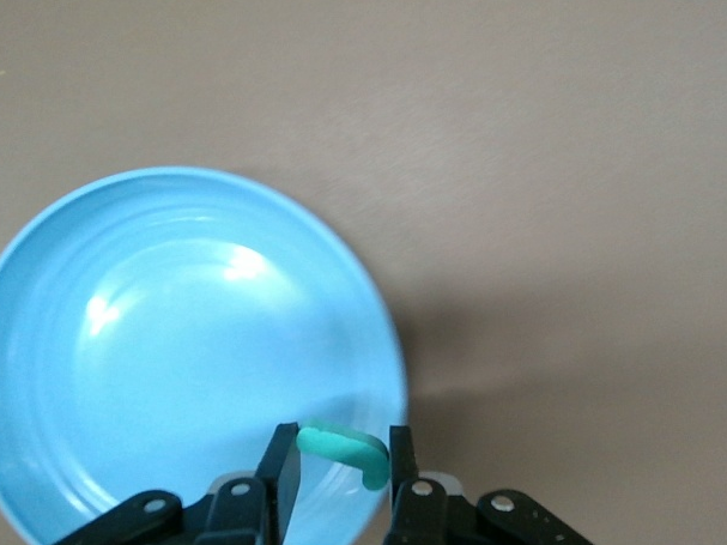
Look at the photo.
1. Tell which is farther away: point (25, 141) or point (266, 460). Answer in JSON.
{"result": "point (25, 141)"}
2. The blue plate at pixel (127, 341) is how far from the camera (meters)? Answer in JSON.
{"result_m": 0.222}
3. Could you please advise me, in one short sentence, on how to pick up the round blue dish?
Grip it gently by the rim and keep it level.
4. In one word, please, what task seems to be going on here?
Transferring
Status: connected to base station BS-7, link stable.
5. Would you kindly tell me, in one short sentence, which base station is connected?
The connected base station is BS-7.
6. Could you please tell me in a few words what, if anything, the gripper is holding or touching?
A small, curved green piece
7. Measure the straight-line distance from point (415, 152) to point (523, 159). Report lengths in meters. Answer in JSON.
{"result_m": 0.049}
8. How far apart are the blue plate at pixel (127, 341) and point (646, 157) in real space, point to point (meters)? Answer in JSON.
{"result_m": 0.255}
